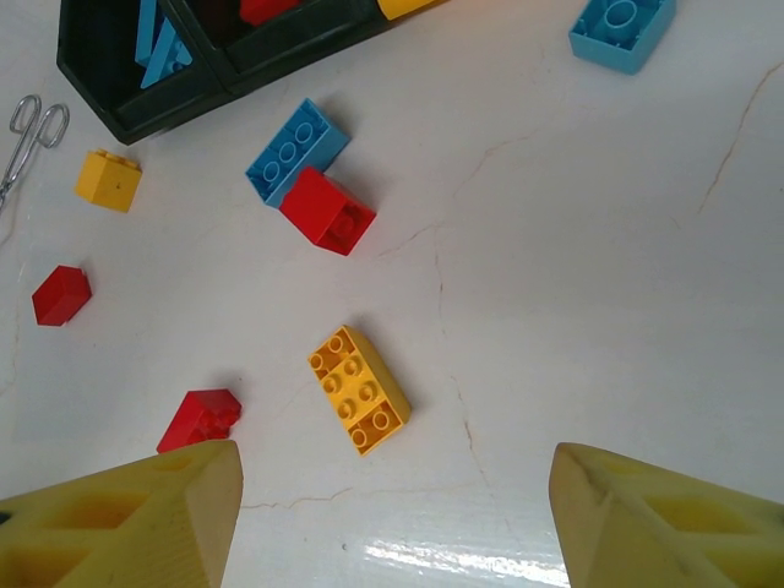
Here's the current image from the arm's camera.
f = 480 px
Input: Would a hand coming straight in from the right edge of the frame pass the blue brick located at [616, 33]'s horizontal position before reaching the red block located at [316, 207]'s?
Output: Yes
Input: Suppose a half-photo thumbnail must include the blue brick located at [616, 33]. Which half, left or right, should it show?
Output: Right
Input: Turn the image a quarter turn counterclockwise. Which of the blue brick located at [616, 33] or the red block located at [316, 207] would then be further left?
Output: The blue brick
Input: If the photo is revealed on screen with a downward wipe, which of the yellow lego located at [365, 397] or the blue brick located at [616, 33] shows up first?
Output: The blue brick
